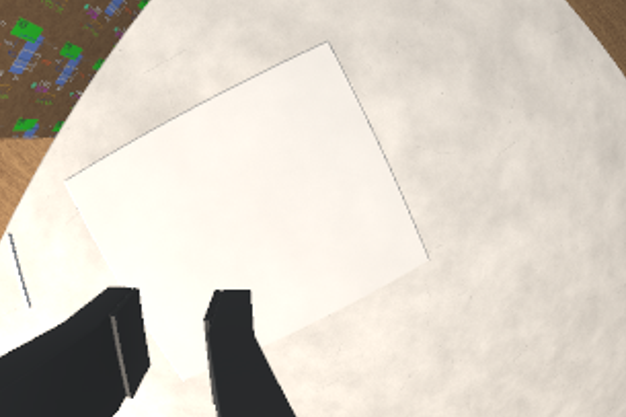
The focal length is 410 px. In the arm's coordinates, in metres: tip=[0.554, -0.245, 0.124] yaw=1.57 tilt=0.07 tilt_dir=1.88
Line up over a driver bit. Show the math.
Driver bit: pixel (17, 270)
Spot straight below the gripper: (216, 230)
Error right in the picture ~ -0.181 m
Error up in the picture ~ -0.053 m
Picture right, in the arm's axes = (cos(yaw), sin(yaw)) = (cos(1.57), sin(1.57)) = (0.001, 1.000)
Picture up, in the arm's axes = (-sin(yaw), cos(yaw)) = (-1.000, 0.001)
Move = error right * picture right + error up * picture up = -0.181 * (0.001, 1.000) + (-0.053) * (-1.000, 0.001) = (0.053, -0.181) m
Goal = tip + move = (0.554, -0.245) + (0.053, -0.181) = (0.607, -0.426) m
Length of the move = sqrt(0.053**2 + (-0.181)**2) = 0.189 m
Already lined up (within 0.02 m)? 0.189 >= 0.02, so no
